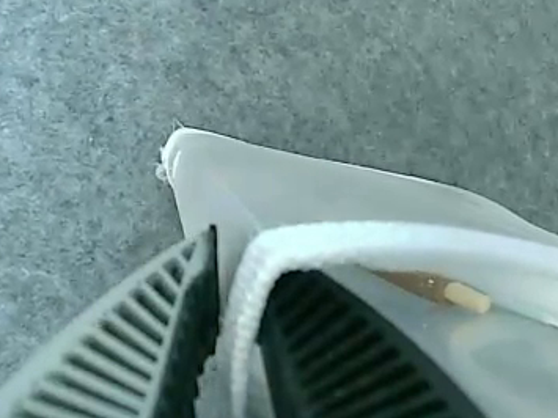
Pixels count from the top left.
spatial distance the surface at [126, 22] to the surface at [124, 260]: 3.7 in
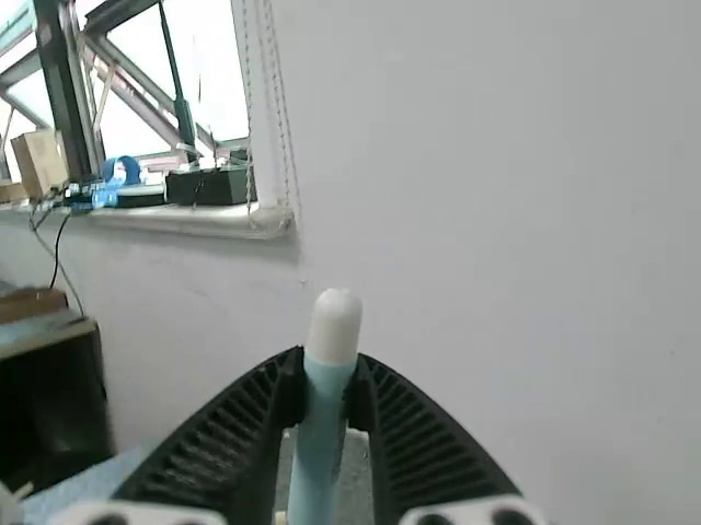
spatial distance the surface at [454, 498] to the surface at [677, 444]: 14.0 in
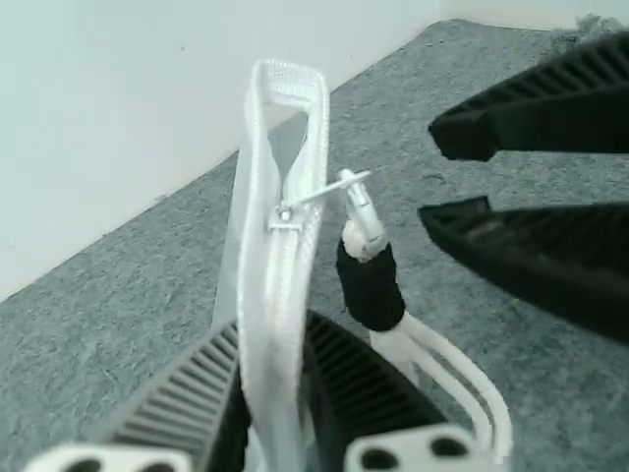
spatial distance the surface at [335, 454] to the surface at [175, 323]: 9.8 in
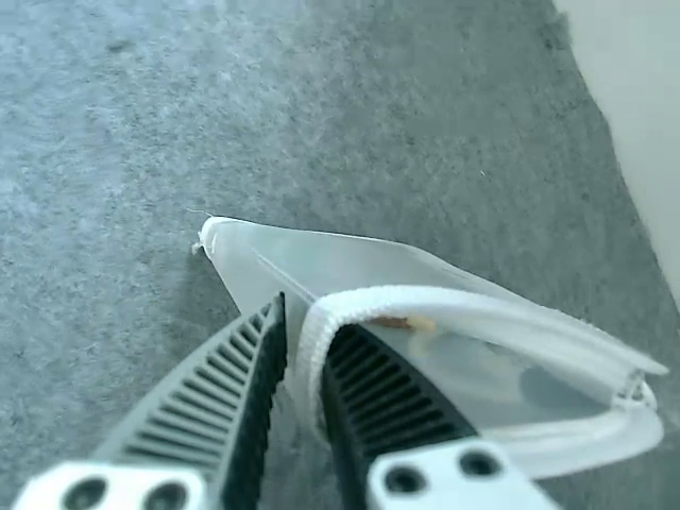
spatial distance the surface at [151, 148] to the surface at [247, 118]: 2.4 in
